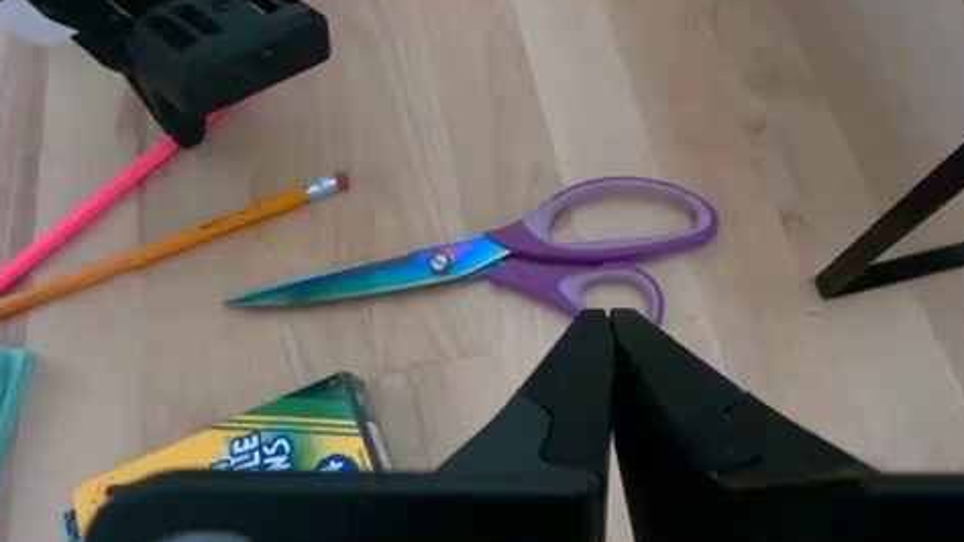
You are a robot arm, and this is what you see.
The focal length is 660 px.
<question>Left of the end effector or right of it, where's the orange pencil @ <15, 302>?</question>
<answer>Left</answer>
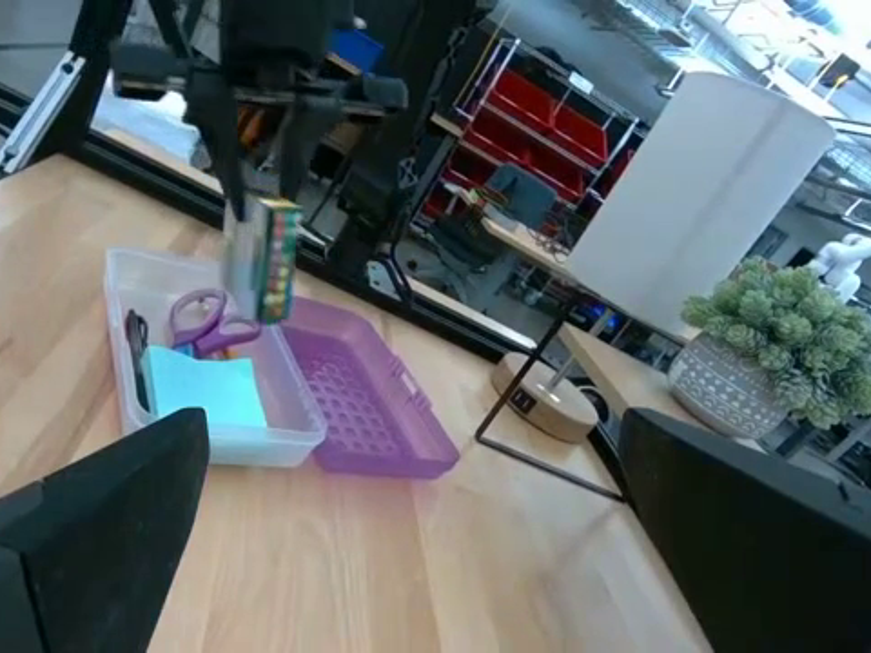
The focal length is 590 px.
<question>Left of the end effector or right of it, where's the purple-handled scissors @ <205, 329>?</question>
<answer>Left</answer>
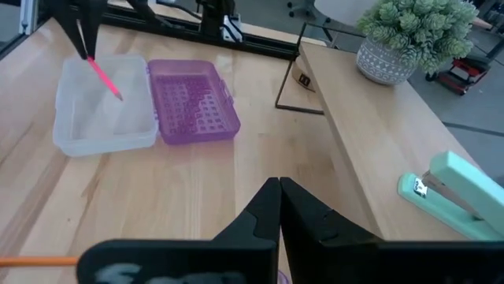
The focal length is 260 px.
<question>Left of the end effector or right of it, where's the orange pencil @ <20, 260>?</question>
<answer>Left</answer>
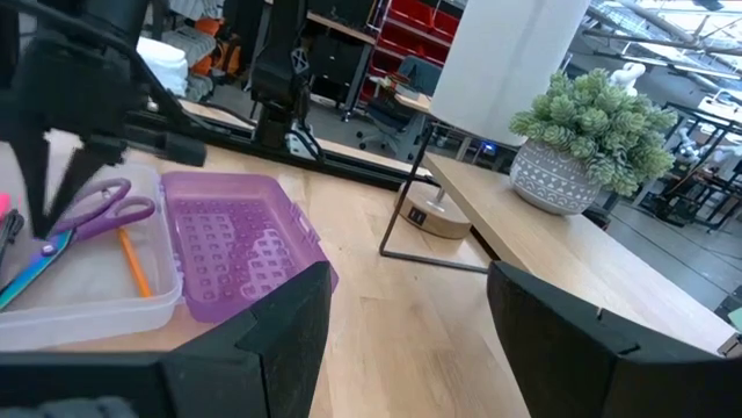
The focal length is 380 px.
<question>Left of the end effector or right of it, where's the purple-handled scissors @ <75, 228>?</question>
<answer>Left</answer>
